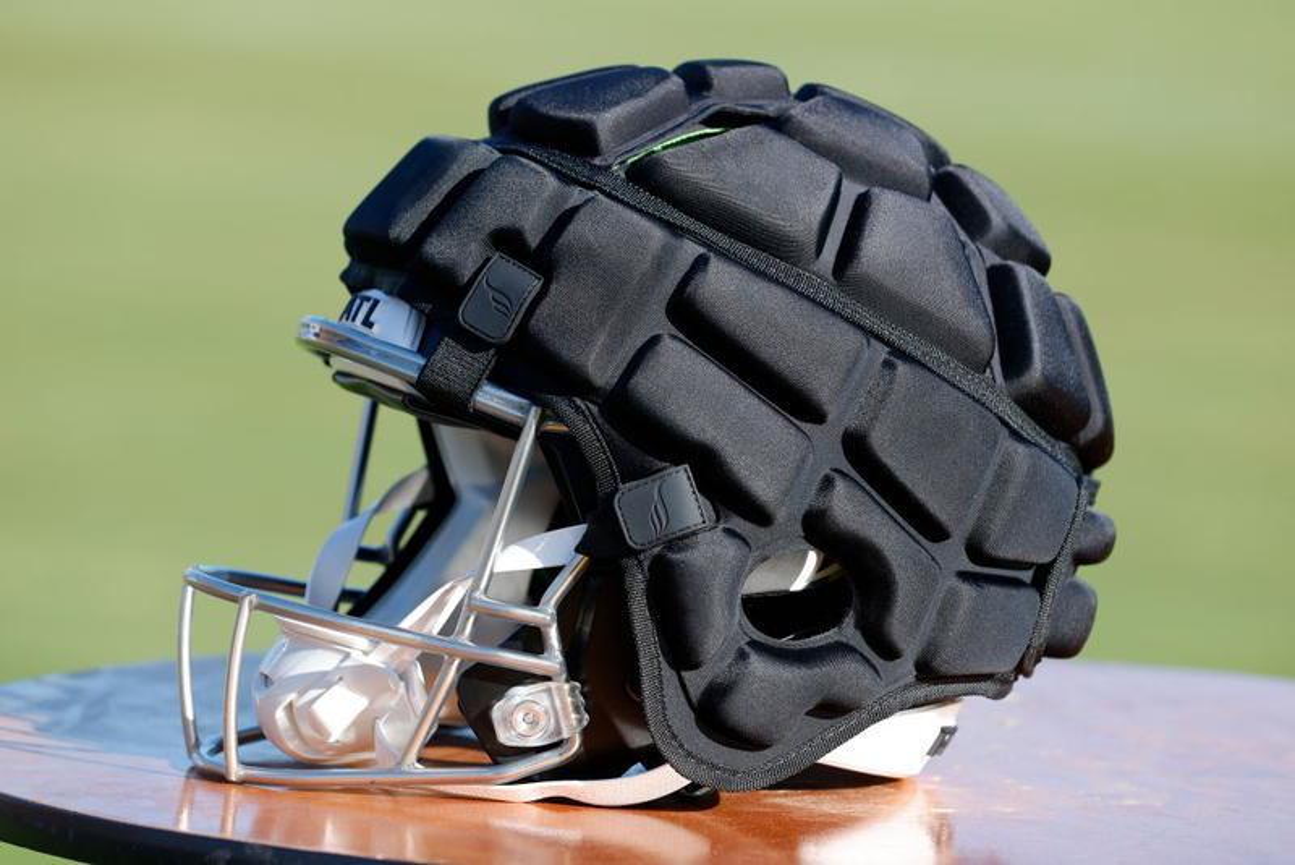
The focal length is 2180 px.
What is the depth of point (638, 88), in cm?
87.4
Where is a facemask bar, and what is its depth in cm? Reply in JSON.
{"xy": [402, 637], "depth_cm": 81.2}
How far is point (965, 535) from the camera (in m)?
0.858
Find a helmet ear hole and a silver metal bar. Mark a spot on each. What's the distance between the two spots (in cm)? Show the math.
Helmet ear hole: at (797, 596), depth ≈ 88.3 cm
Silver metal bar: at (381, 776), depth ≈ 81.2 cm
Offset across the image ≈ 17.1 cm
Depth offset = 88.3 - 81.2 = 7.1 cm
Distance = √(offset across the image² + depth offset²) = √(17.1² + 7.1²) = 18.5 cm
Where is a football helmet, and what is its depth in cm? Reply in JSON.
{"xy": [685, 451], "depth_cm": 81.8}
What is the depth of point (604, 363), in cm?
81.9
